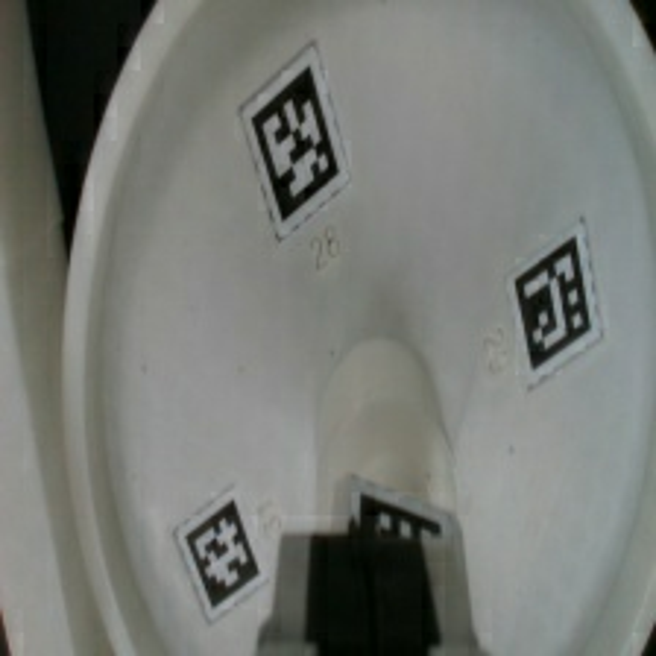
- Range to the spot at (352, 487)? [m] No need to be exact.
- about 0.08 m
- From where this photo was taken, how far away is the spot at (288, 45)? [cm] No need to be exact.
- about 14 cm
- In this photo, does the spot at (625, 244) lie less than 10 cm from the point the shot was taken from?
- nope
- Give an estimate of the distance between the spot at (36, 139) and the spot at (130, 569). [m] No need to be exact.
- about 0.09 m
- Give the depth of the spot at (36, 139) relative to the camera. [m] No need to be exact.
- about 0.14 m
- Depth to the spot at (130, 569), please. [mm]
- about 166 mm
